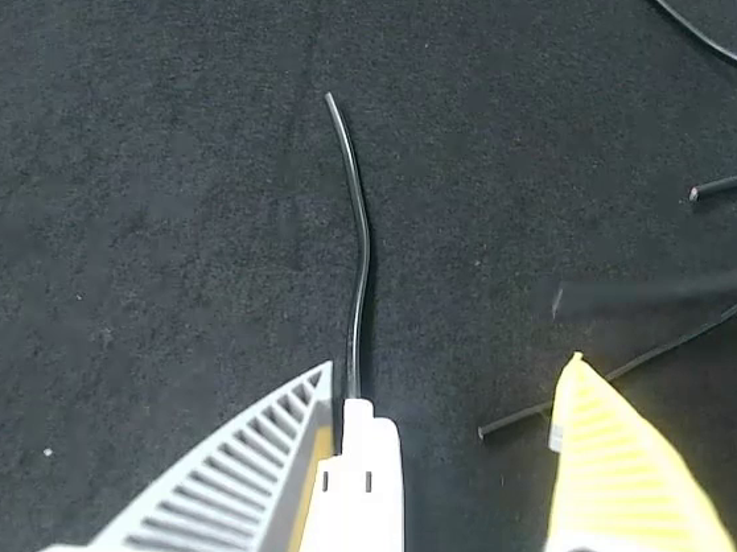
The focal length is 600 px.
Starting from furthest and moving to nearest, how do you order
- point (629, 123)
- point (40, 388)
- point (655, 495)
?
1. point (629, 123)
2. point (40, 388)
3. point (655, 495)

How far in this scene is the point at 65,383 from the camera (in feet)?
0.650

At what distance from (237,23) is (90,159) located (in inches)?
3.52

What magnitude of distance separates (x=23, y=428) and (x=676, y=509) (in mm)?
189

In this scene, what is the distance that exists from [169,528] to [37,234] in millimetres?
179

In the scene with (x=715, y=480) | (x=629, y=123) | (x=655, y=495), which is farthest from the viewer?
(x=629, y=123)

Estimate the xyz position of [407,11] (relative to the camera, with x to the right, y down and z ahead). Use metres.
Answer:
(0.017, -0.118, 0.268)

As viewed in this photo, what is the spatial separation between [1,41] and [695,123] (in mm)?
299

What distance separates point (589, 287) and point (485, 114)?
0.270 ft

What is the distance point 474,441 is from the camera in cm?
18.4

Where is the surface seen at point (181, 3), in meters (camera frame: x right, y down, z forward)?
(-0.086, -0.125, 0.277)

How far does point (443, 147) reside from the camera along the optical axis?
23.4cm

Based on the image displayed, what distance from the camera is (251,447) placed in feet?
0.322

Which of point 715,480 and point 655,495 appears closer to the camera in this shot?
point 655,495

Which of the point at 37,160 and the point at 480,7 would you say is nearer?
the point at 37,160

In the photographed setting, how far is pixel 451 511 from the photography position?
0.176 meters

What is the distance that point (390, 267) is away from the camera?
211 millimetres

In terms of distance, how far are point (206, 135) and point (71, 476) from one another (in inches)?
5.24

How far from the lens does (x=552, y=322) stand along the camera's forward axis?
200 millimetres

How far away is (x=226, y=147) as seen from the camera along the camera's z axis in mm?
238

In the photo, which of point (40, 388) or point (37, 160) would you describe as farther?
point (37, 160)

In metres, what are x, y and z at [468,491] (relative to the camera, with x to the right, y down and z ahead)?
(0.029, 0.064, 0.178)

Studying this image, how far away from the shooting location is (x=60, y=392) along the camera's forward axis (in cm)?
19.7
